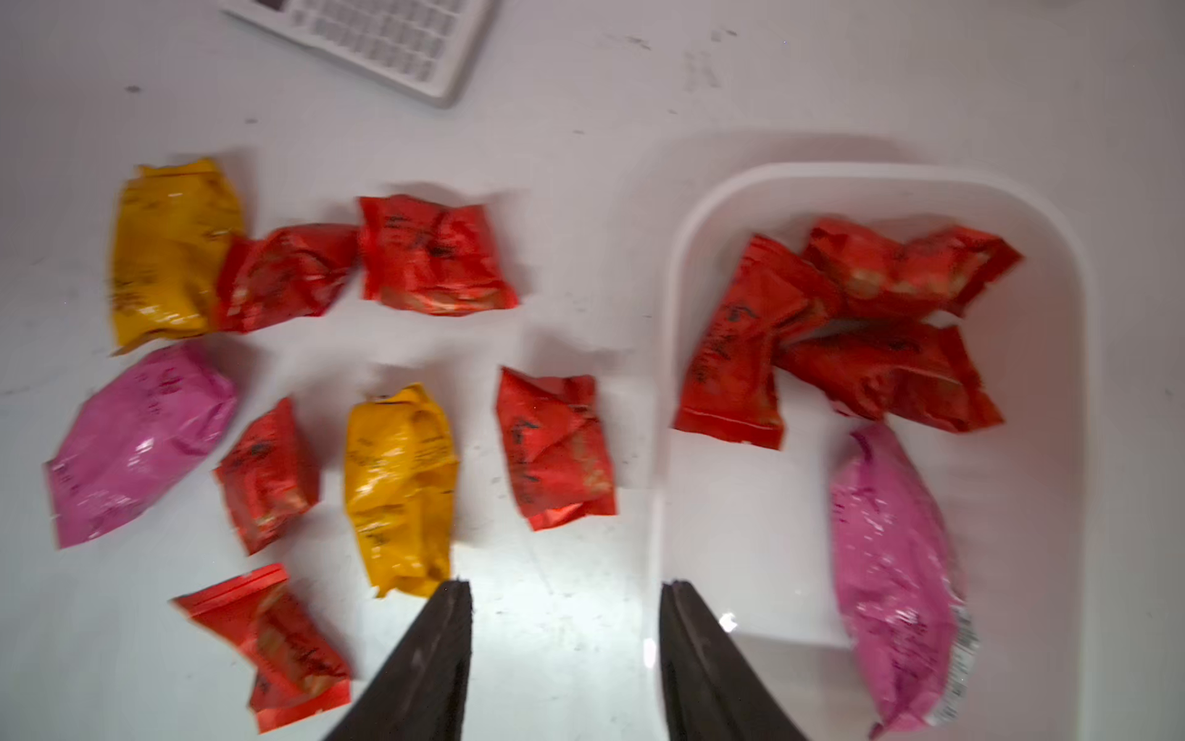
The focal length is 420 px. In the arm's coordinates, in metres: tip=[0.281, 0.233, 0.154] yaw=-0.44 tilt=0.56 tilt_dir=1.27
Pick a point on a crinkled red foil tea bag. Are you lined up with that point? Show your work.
Crinkled red foil tea bag: at (269, 474)
Where the gripper would land: (599, 497)
Gap right in the image: about -0.169 m
Gap up in the image: about 0.010 m
Image right, in the arm's axes = (cos(yaw), sin(yaw)) = (cos(-0.44), sin(-0.44)) = (0.905, -0.426)
Image up, in the arm's axes = (-sin(yaw), cos(yaw)) = (0.426, 0.905)
Move = gap right * image right + gap up * image up = -0.169 * (0.905, -0.426) + 0.010 * (0.426, 0.905) = (-0.149, 0.081) m
Goal = tip + move = (0.281, 0.233) + (-0.149, 0.081) = (0.132, 0.314) m
Length of the move = sqrt((-0.149)^2 + 0.081^2) = 0.170 m
Lined up (within 0.02 m)? 0.170 >= 0.02, so no
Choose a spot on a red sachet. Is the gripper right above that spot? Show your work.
Red sachet: at (429, 251)
Where the gripper would land: (599, 497)
Gap right in the image: about -0.093 m
Gap up in the image: about 0.122 m
Image right, in the arm's axes = (cos(yaw), sin(yaw)) = (cos(-0.44), sin(-0.44)) = (0.905, -0.426)
Image up, in the arm's axes = (-sin(yaw), cos(yaw)) = (0.426, 0.905)
Move = gap right * image right + gap up * image up = -0.093 * (0.905, -0.426) + 0.122 * (0.426, 0.905) = (-0.032, 0.150) m
Goal = tip + move = (0.281, 0.233) + (-0.032, 0.150) = (0.249, 0.383) m
Length of the move = sqrt((-0.032)^2 + 0.150^2) = 0.153 m
Lined up (within 0.02 m)? 0.153 >= 0.02, so no
